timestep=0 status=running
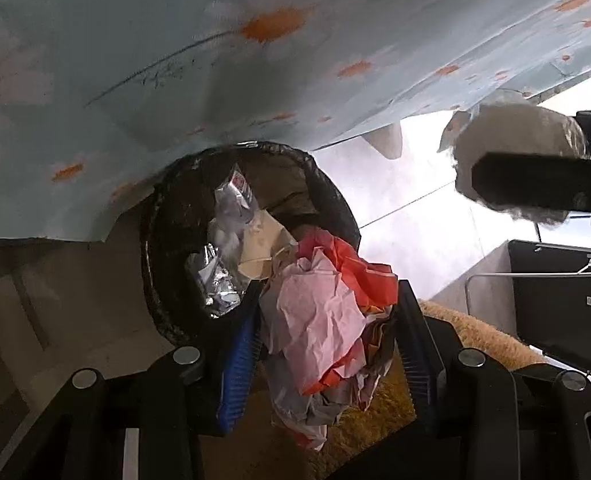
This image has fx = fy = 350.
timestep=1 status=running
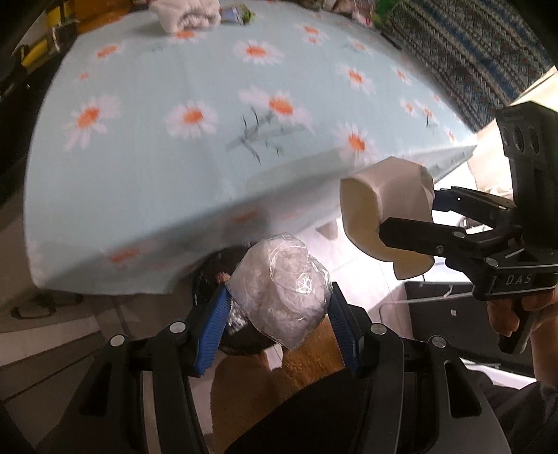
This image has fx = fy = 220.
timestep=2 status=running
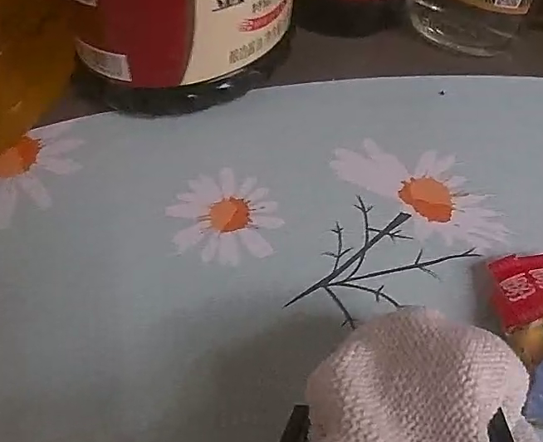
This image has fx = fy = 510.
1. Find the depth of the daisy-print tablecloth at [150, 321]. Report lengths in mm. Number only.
167
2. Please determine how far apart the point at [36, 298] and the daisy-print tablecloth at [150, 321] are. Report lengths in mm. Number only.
46
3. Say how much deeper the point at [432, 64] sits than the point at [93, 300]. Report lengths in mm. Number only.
62
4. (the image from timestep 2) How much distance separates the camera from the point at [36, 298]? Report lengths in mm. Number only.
171
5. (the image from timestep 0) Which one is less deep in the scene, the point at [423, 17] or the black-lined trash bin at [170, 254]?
point at [423, 17]
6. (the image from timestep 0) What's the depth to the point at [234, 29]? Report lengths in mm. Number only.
96
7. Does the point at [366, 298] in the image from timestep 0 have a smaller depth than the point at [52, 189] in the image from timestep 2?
Yes
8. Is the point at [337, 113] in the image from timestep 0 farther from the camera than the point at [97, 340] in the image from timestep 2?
Yes
